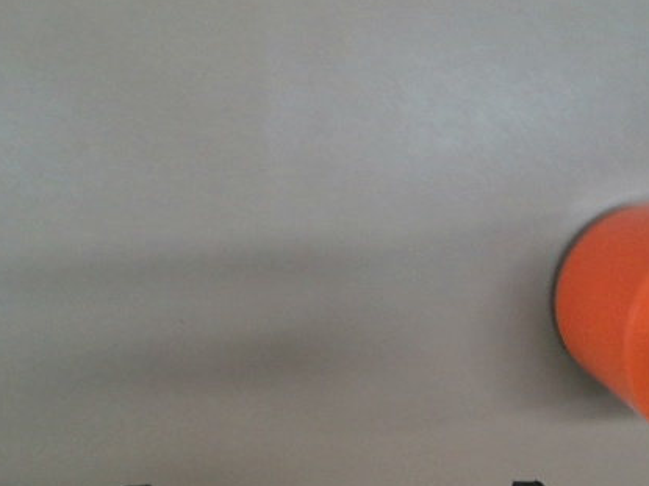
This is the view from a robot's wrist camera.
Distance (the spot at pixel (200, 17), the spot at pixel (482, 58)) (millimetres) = 253
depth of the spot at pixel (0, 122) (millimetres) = 582
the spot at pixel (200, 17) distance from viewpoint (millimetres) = 555
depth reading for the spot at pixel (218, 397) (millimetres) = 604
